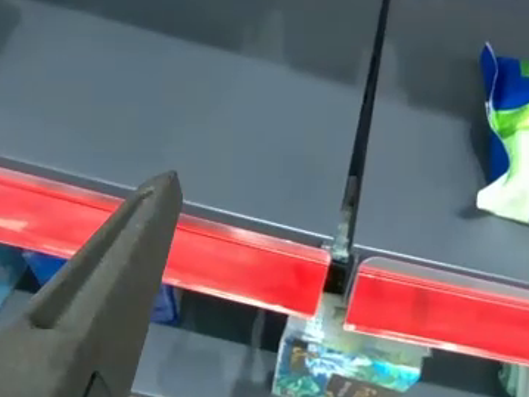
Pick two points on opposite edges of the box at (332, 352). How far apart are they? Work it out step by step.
Actual size ≈ 13.5 cm
Endpoints: (281, 338), (419, 377)
Apparent size = √((419 - 281)² + (377 - 338)²) = 143 px
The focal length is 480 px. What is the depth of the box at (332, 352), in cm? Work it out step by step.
Distance = focal length × actual size / apparent size = 480 × 13.5 / 143 = 45.3 cm
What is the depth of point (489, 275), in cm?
26.3
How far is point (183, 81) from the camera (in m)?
0.311
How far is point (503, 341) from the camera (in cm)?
26.5
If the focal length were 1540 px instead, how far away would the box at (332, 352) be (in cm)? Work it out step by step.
Distance = focal length × actual size / apparent size = 1540 × 13.5 / 143 = 145.4 cm
